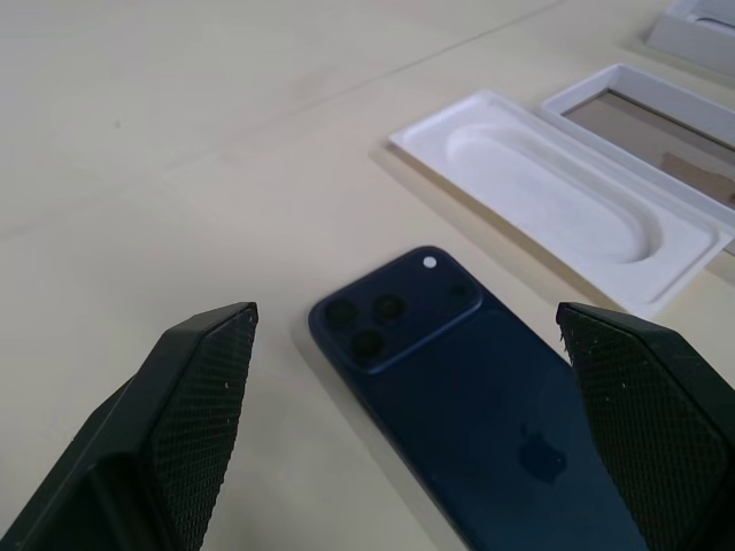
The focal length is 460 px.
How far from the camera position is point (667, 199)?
24.2 centimetres

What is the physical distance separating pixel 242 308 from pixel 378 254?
0.134 m

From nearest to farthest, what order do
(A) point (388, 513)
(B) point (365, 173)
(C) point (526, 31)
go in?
(A) point (388, 513) → (B) point (365, 173) → (C) point (526, 31)

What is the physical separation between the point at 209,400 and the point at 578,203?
0.760 ft

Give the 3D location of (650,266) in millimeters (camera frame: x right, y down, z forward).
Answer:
(138, -6, 219)

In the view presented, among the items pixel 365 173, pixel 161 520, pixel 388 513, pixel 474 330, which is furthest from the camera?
pixel 365 173

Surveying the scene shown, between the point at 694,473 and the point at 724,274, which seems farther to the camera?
the point at 724,274

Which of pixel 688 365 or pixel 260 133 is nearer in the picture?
pixel 688 365

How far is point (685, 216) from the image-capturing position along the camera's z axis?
0.237 metres

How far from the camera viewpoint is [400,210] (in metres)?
0.243

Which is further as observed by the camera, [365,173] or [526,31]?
[526,31]

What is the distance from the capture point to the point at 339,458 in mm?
166

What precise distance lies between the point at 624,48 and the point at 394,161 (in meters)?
0.233

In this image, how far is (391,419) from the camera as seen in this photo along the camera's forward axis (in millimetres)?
171

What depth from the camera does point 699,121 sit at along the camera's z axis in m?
0.291

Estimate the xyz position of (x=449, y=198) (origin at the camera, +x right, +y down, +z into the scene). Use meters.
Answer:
(0.046, -0.044, 0.250)

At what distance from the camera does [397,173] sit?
10.30 inches

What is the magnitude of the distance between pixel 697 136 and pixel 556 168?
10.3 cm

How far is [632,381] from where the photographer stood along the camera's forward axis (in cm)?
7.5

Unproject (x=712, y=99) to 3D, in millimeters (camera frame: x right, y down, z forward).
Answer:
(240, -124, 310)

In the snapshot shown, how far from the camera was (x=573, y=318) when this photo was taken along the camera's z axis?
0.318 feet

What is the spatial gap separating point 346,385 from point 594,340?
0.113 metres

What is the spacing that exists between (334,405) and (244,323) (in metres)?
0.093
